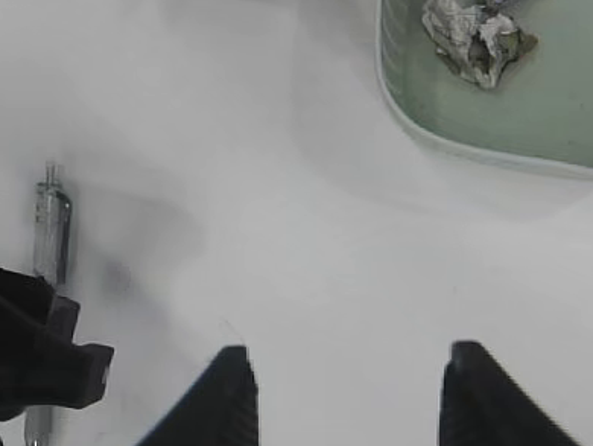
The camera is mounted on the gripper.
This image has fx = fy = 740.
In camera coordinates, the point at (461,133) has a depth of thirty-seven centimetres.
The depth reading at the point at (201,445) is nine centimetres.
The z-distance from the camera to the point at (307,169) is thirty-eight centimetres.
